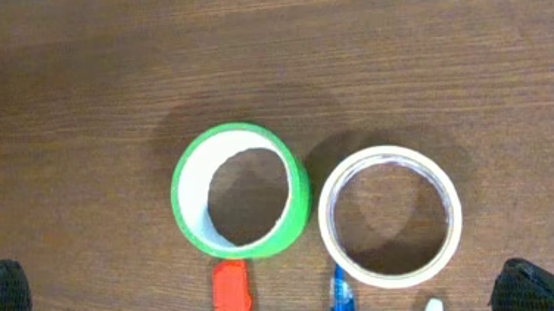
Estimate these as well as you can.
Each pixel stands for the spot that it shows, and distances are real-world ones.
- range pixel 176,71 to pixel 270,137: 13.8 cm
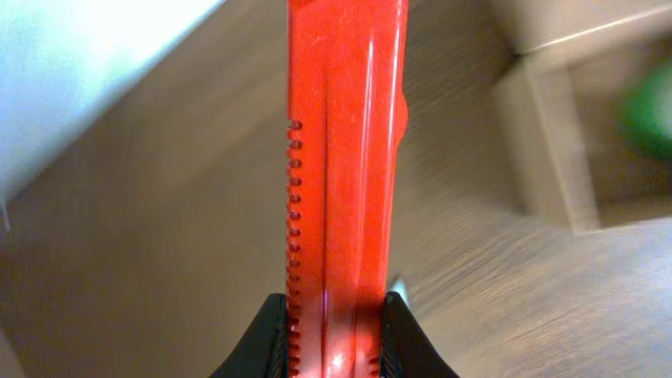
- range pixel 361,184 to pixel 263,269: 35.1 cm
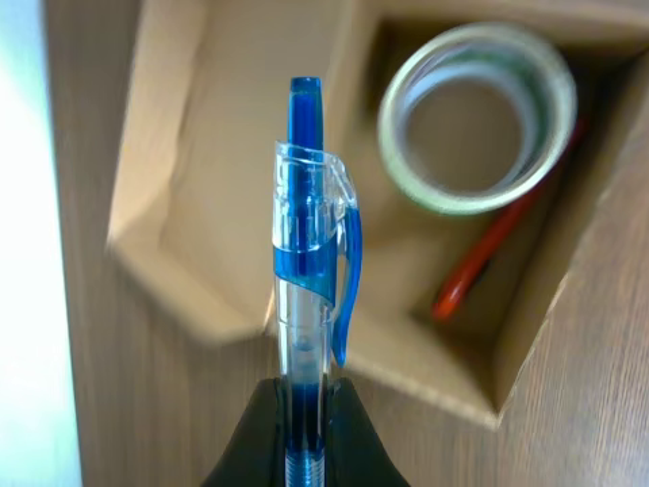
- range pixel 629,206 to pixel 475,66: 12.7 cm
